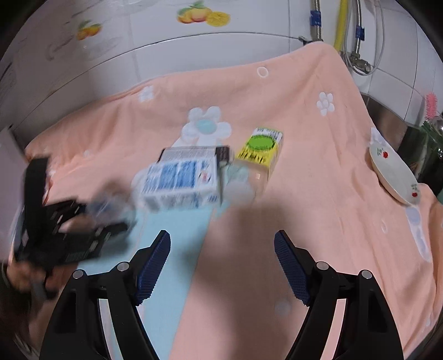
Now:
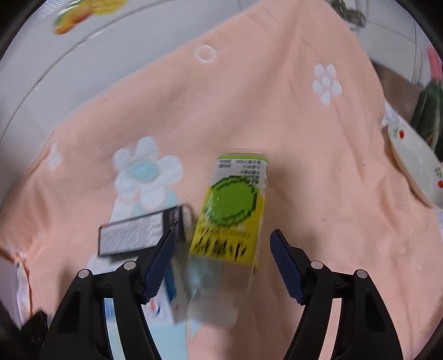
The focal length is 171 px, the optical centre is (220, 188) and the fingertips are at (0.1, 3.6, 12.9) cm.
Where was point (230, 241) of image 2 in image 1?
[258, 155]
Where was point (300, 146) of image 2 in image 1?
[303, 134]
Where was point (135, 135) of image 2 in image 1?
[210, 102]
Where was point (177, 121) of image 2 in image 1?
[237, 103]
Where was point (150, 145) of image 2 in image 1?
[216, 112]
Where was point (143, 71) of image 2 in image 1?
[228, 69]
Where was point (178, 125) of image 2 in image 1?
[238, 105]
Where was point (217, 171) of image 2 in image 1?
[255, 131]
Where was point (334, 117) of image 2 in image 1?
[327, 122]
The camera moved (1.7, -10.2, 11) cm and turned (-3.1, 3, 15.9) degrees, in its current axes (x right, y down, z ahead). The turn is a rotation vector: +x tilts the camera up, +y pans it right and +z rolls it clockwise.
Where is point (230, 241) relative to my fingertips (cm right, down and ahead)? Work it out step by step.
Match in image 1: (258, 155)
Lens distortion: small
Corrected for the turn = (258, 155) rotated by (3.1, -3, -15.9) degrees = (237, 138)
Parallax in y = 138 - 241 = -103 px
Pixels from centre = 138 - 188 = -50 px
Depth = (focal length * move down - pixels from centre * move ahead) / parallax = (171 * (-10.2) - (-50) * 11) / (-103) = (-1744.2 - (-550)) / (-103) = -1194.2 / (-103) = 11.6 cm
Right of the camera = (x - centre x) * depth / focal length = (230 - 220) * 11.6 / 171 = 0.7 cm
Down from the camera = (y - centre y) * depth / focal length = (241 - 188) * 11.6 / 171 = 3.6 cm
From the fingertips = (right, down, depth) - fingertips = (0.7, 3.6, 11.6) - (0.1, 3.6, 12.9) = (0.6, 0.0, -1.3) cm
Would the fingertips close on that exact spot? yes
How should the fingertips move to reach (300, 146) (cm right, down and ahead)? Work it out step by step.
Match in image 1: (303, 134)
Lens distortion: too large to triangulate
Estimated depth: about 16.5 cm
Right of the camera: about 8.6 cm
Down from the camera: about -4.5 cm
From the fingertips = (right, down, depth) - fingertips = (8.6, -4.5, 16.5) - (0.1, 3.6, 12.9) = (8.5, -8.1, 3.6) cm
Would the fingertips close on that exact spot? no
